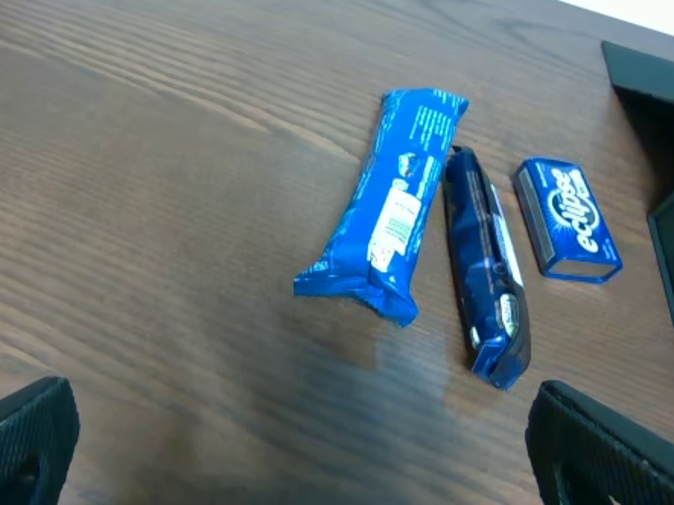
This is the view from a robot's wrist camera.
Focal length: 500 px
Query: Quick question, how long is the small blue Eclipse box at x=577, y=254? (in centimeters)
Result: 8.0
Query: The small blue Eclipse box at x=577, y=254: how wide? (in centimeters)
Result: 4.3
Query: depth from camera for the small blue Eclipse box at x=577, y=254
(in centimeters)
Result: 26.5
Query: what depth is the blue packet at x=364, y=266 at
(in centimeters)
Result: 21.7
